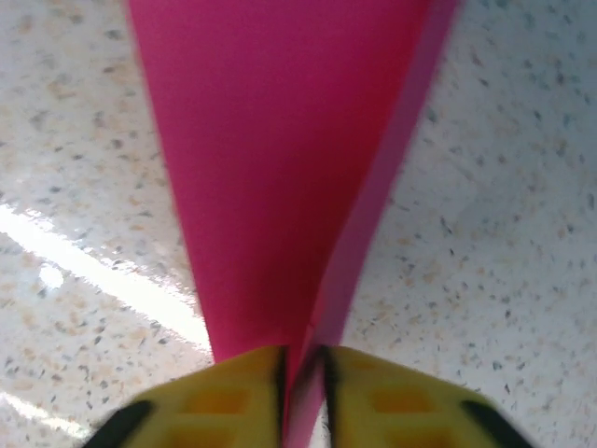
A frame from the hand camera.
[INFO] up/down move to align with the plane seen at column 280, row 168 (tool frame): 4 cm up
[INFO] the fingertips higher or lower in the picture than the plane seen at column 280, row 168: lower
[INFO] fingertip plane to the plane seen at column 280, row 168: 3 cm
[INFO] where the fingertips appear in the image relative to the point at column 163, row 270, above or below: below
